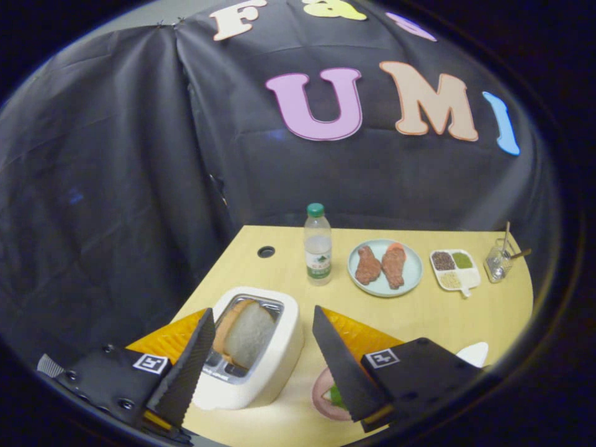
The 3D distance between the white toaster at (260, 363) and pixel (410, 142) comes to 79 cm.
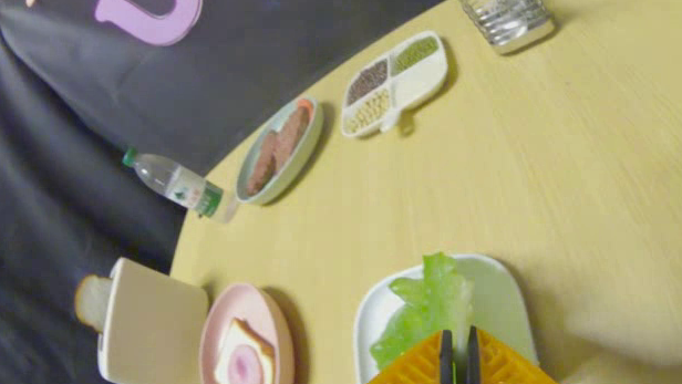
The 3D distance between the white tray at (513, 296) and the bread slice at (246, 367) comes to 31 cm.
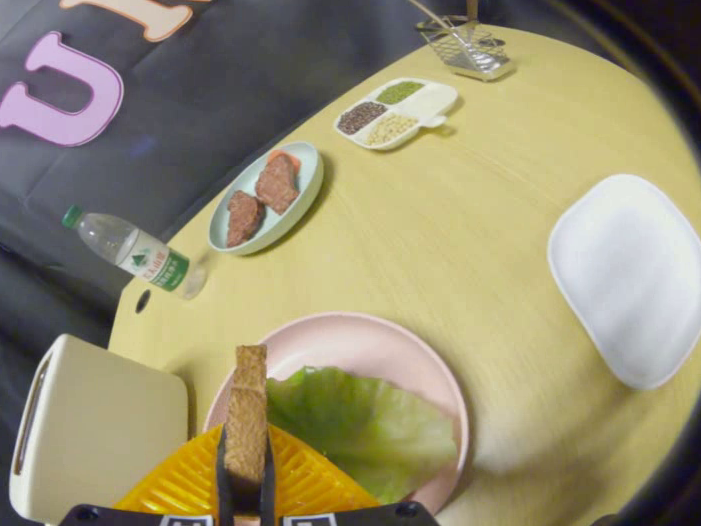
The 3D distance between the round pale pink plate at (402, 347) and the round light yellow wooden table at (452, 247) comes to 10 cm.
